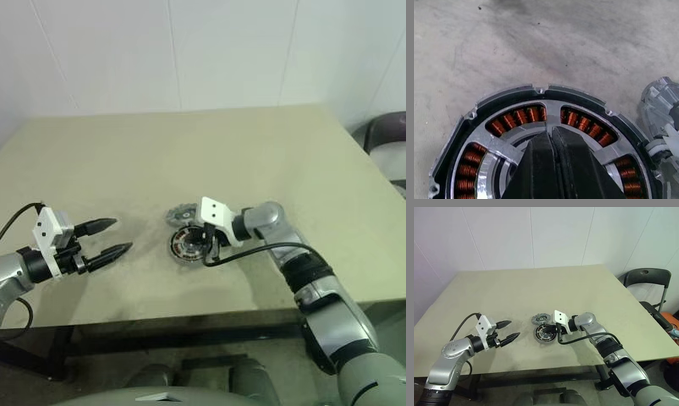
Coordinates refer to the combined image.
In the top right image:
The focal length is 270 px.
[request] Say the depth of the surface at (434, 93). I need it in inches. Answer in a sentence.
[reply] From the lens, the surface at (434, 93) is about 5.7in away.
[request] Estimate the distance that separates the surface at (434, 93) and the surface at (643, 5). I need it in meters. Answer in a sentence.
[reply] The segment joining the surface at (434, 93) and the surface at (643, 5) has a length of 0.180m.
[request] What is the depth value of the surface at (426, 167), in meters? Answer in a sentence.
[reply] The surface at (426, 167) appears at a camera distance of 0.120m.
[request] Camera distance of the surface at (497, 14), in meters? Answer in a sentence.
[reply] The estimated depth of the surface at (497, 14) from the camera is 0.193m.
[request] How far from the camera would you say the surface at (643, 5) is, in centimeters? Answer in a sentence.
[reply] The camera sees the surface at (643, 5) at a depth of 23.0cm.
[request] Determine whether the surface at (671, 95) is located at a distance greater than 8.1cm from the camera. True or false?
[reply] true
